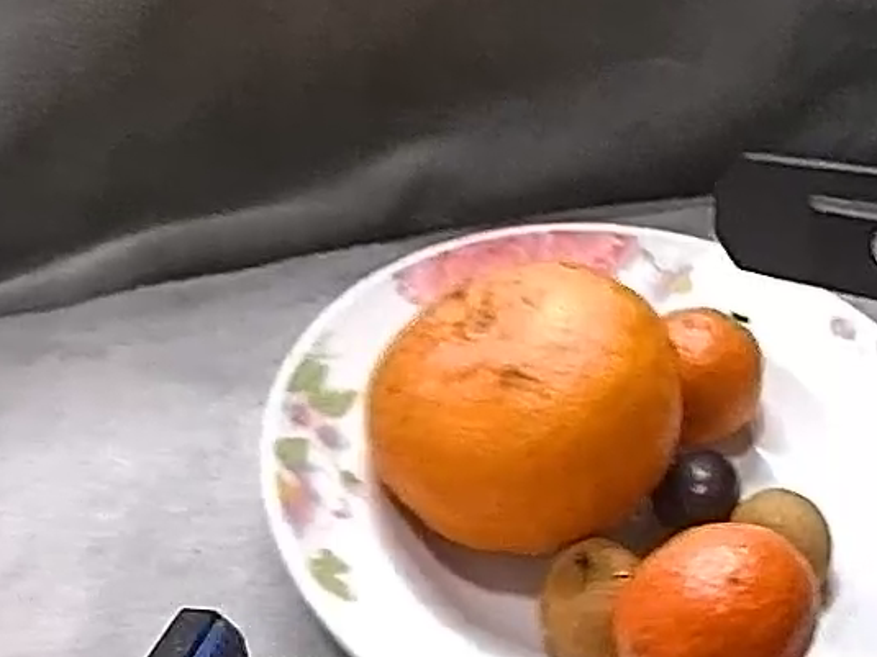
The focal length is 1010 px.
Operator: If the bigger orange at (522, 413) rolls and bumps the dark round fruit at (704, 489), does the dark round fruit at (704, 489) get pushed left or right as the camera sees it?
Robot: Right.
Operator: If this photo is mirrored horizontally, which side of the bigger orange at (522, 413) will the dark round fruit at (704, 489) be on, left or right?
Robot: Left.
